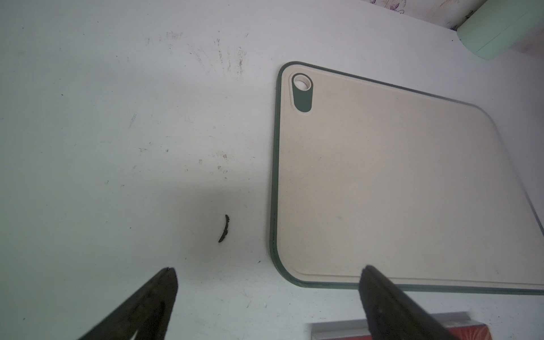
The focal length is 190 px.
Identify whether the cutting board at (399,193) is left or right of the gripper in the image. right
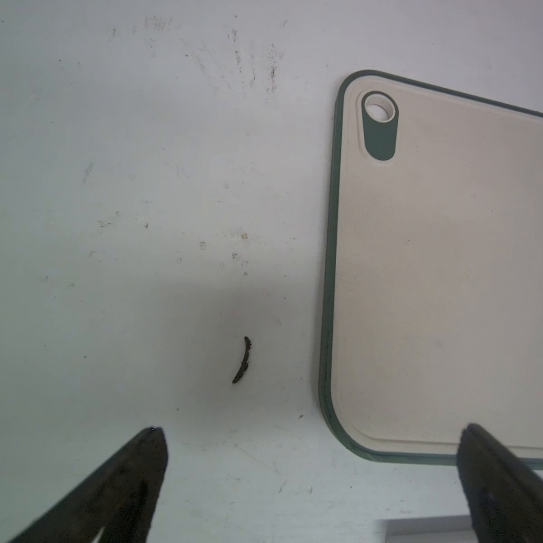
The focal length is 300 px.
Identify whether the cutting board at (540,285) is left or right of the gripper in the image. right
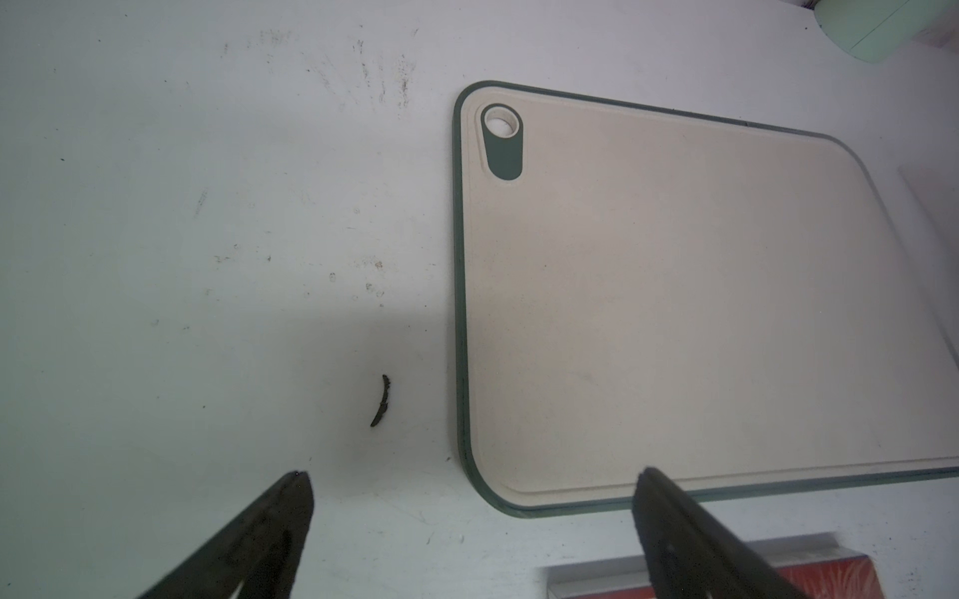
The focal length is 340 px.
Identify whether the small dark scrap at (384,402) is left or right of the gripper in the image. left
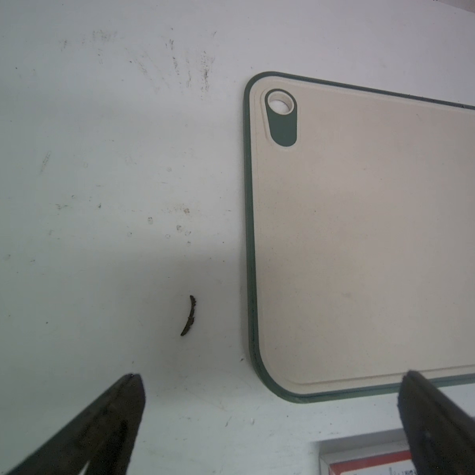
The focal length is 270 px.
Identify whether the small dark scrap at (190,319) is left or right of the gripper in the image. left
